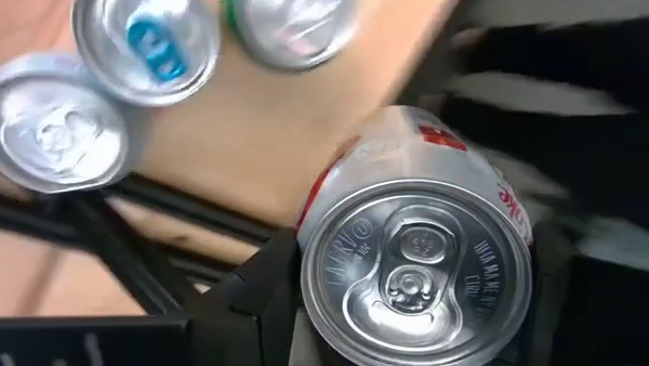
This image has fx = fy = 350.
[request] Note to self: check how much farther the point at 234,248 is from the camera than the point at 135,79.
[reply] 0.194 m.
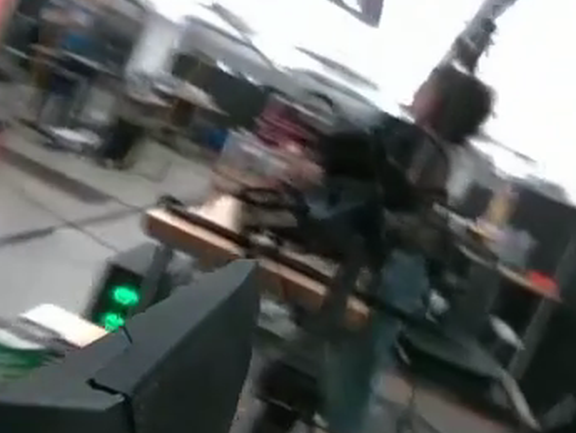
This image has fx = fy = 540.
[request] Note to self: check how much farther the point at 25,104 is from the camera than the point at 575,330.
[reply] 1.826 m.
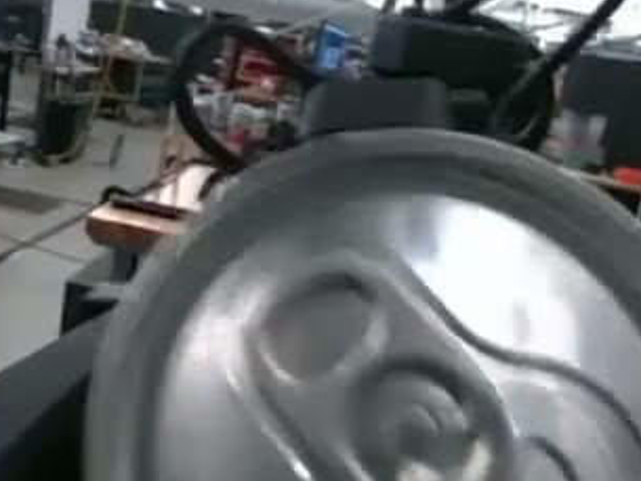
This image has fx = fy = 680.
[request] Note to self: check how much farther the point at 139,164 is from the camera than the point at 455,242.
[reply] 4.987 m.
